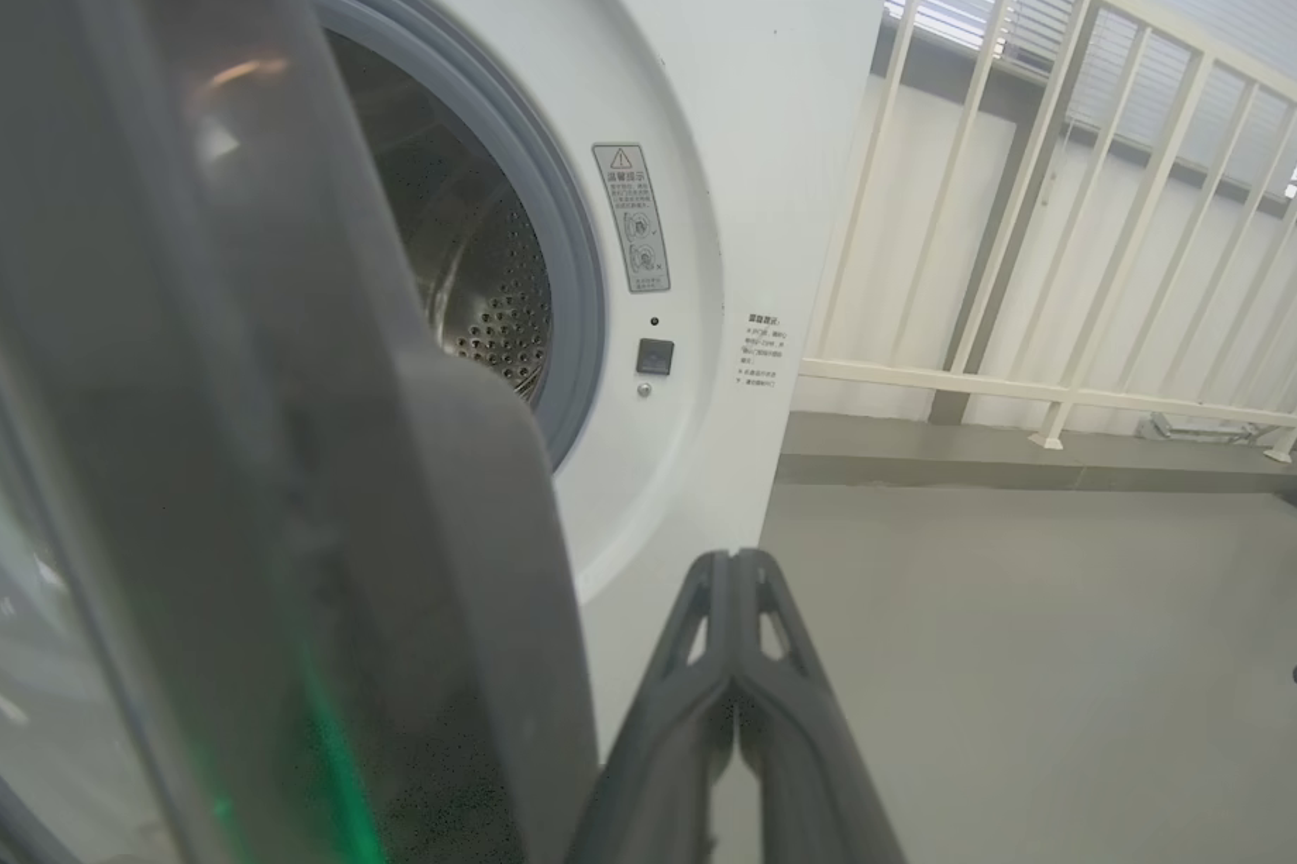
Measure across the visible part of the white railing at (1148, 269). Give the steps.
Real size ≈ 79.9 cm
Endpoints: (1109, 408), (1216, 38)
Size in the image = √((1216 − 1109)² + (408 − 38)²) = 385 px
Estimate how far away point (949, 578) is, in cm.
118.5
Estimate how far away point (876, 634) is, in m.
0.998
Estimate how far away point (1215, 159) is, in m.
1.382
